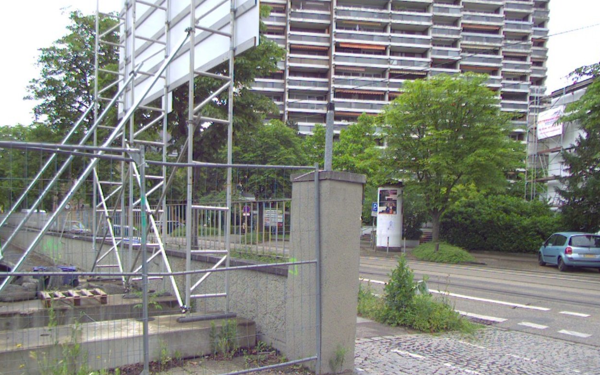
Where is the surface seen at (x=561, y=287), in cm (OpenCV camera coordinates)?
(691, 260, 1337)

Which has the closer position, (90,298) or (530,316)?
(90,298)

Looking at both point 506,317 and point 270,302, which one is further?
point 506,317

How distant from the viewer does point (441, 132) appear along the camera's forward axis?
2669 centimetres

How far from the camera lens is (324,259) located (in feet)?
15.2

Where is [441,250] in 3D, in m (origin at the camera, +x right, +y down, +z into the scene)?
(7.04, 3.08, 24.69)

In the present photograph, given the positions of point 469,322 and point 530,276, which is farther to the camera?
point 530,276

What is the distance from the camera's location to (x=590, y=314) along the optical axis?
31.5ft

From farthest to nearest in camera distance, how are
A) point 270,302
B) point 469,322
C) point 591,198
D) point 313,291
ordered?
point 591,198 > point 469,322 > point 270,302 > point 313,291

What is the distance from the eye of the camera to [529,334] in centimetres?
790

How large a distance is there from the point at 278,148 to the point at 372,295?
30.5 metres

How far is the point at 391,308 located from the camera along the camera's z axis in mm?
8053

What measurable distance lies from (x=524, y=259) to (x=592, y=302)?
13.8 metres

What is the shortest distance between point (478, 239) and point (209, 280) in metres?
27.3

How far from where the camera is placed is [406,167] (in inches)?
1152

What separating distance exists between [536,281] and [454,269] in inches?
121

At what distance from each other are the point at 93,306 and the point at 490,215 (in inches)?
1109

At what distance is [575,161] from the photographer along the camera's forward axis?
26.7m

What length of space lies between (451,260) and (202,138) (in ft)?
44.2

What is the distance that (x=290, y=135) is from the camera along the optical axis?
42.3 m

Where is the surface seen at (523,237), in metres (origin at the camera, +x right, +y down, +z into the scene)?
(12.70, 2.85, 28.75)

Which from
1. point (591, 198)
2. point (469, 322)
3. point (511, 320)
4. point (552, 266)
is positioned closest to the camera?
point (469, 322)

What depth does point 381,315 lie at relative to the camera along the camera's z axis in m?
8.22
